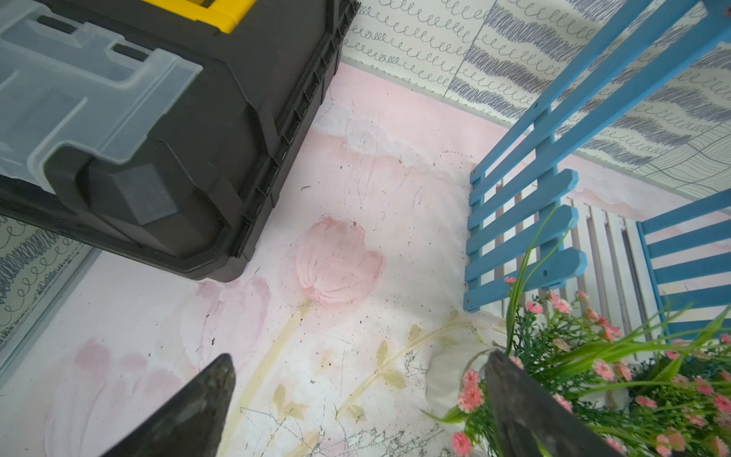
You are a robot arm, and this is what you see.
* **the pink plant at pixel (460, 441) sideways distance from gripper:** Right: 56 millimetres
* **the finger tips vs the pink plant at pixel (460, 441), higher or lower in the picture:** Higher
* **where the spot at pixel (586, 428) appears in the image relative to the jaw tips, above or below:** Below
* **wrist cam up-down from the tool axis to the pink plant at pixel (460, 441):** Down: 80 millimetres
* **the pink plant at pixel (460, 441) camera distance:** 144 millimetres
